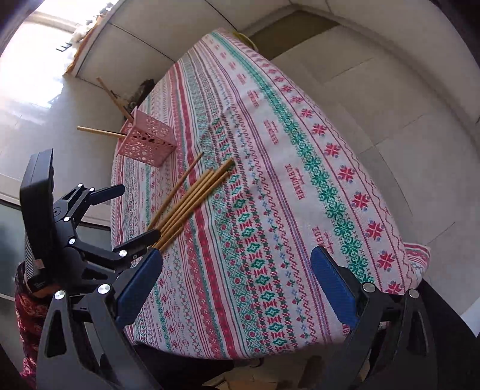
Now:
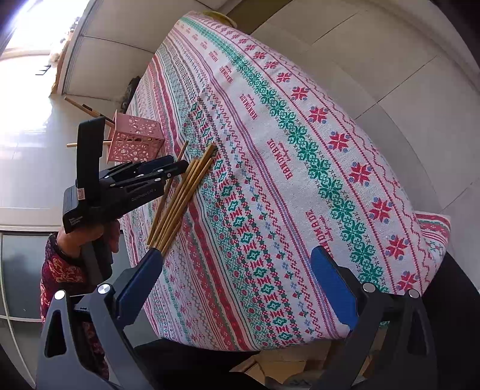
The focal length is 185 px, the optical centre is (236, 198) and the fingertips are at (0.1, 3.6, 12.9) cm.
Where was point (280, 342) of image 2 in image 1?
[273, 348]
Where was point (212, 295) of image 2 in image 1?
[206, 301]
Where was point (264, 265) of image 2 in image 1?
[268, 273]
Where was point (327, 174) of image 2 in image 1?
[334, 198]
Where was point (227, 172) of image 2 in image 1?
[242, 187]
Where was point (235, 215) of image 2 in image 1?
[245, 226]
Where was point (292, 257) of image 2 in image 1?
[295, 267]
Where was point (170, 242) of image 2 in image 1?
[166, 246]
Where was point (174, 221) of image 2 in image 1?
[175, 226]
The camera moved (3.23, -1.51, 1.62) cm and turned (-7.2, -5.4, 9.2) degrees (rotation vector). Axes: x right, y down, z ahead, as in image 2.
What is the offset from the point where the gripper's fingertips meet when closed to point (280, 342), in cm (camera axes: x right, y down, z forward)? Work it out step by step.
Same point in image 1: (273, 348)
Lens distortion: large, but it has little effect on this depth
Without the rotation = (273, 348) rotated by (7.2, 5.4, -9.2) degrees = (308, 308)
Shift in y = 308 - 342 = -34 px
Pixels from centre = 308 - 198 = 110 px
Depth = (focal length * move down - pixels from centre * move ahead) / shift = (185 * (-1.51) - 110 * 1.62) / (-34) = (-279.35 - 178.2) / (-34) = -457.55 / (-34) = 13.5 cm
Right of the camera ~ 4.2 cm
Down from the camera ~ 14.0 cm
Offset = (right, down, depth) - fingertips = (4.2, 14.0, 13.5) - (0.1, 3.6, 12.9) = (4.1, 10.4, 0.6) cm
Between the fingers? no
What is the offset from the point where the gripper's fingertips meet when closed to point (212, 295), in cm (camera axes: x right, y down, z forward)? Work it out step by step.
Same point in image 1: (206, 301)
Lens distortion: large, but it has little effect on this depth
Without the rotation = (206, 301) rotated by (7.2, 5.4, -9.2) degrees = (239, 274)
Shift in x = 239 - 212 = 27 px
Pixels from centre = 239 - 236 = 3 px
Depth = (focal length * move right - pixels from centre * move ahead) / shift = (185 * 3.23 - 3 * 1.62) / 27 = (597.55 - 4.86) / 27 = 592.69 / 27 = 22.0 cm
Right of the camera ~ -3.3 cm
Down from the camera ~ 13.0 cm
Offset = (right, down, depth) - fingertips = (-3.3, 13.0, 22.0) - (0.1, 3.6, 12.9) = (-3.4, 9.4, 9.1) cm
Between the fingers? no
